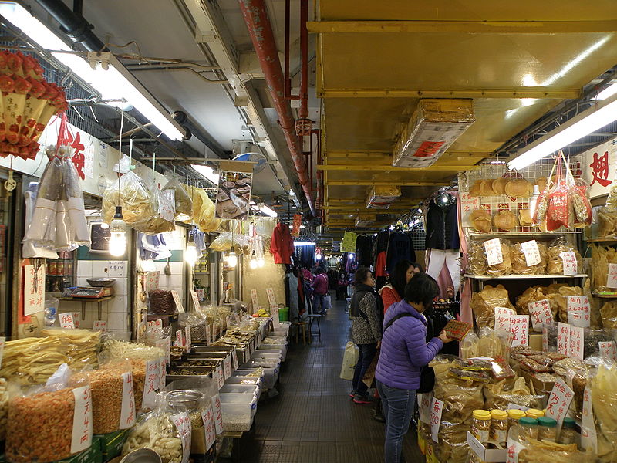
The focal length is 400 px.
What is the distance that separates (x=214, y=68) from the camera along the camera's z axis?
3.67 meters

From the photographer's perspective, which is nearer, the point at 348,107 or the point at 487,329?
the point at 348,107

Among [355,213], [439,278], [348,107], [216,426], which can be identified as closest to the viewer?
[348,107]

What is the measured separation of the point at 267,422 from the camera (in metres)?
5.84

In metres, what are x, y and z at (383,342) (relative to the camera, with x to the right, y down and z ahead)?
(0.75, 1.10, 4.00)

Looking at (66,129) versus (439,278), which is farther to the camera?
(439,278)

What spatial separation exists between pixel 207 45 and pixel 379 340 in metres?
4.62

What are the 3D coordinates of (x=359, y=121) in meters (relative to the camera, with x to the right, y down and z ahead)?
(0.47, -1.01, 3.70)

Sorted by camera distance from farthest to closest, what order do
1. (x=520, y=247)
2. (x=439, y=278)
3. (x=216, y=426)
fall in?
1. (x=439, y=278)
2. (x=520, y=247)
3. (x=216, y=426)

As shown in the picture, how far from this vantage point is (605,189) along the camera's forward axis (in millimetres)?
4547

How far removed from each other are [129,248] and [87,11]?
2865 mm

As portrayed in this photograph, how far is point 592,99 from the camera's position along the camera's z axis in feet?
11.6

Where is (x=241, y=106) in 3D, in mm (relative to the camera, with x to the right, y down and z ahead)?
(-676, -1248, 4020)

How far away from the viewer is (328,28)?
2.15m

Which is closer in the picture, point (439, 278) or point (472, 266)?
point (472, 266)

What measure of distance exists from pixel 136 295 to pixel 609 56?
17.8ft

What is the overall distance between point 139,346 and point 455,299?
184 inches

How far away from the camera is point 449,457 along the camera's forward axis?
3.44 metres

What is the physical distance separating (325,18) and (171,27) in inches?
84.8

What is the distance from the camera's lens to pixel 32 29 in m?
2.34

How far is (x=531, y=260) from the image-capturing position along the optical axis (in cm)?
489

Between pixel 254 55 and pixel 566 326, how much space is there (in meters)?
4.29

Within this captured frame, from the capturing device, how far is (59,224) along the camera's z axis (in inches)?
113
